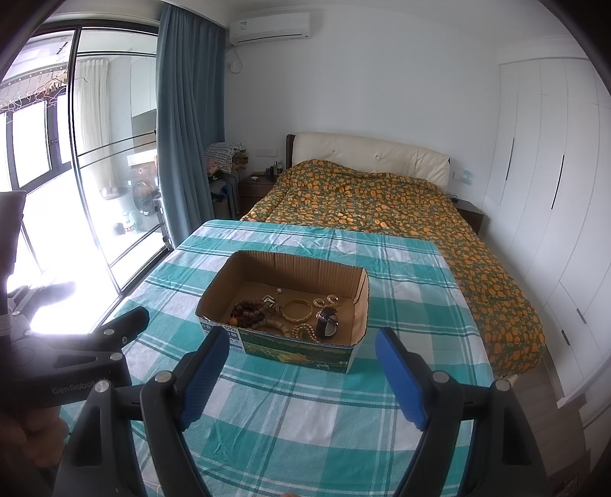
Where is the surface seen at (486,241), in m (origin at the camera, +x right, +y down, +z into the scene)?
(2.157, -0.264, 2.100)

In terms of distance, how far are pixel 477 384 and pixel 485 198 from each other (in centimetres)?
279.6

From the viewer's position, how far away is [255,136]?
92.32 inches

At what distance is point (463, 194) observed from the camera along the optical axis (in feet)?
7.208

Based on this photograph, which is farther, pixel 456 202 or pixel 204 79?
pixel 456 202

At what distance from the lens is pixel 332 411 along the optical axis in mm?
317

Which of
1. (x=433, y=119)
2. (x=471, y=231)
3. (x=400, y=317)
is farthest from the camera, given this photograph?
(x=433, y=119)

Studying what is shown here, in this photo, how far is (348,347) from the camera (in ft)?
1.077

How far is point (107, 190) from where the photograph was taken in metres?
2.071

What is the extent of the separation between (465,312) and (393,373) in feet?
1.708

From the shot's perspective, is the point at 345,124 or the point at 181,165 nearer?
the point at 181,165

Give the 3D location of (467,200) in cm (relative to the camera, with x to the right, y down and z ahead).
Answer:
(199.4, -76.0, 222.1)

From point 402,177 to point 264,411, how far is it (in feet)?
7.475

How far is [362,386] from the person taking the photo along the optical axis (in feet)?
1.155

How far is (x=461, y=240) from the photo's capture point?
137.3 centimetres

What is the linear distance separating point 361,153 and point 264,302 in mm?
2081

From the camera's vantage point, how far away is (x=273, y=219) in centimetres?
155.3

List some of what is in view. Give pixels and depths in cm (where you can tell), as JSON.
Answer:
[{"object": "table", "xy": [306, 421], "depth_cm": 30.3}, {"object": "pearl bead strand", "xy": [301, 328]}, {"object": "dark bead bracelet", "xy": [246, 310]}, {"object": "black watch", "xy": [328, 321], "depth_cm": 39.5}, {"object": "gold bangle", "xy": [297, 309]}, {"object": "open cardboard box", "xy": [361, 302]}]
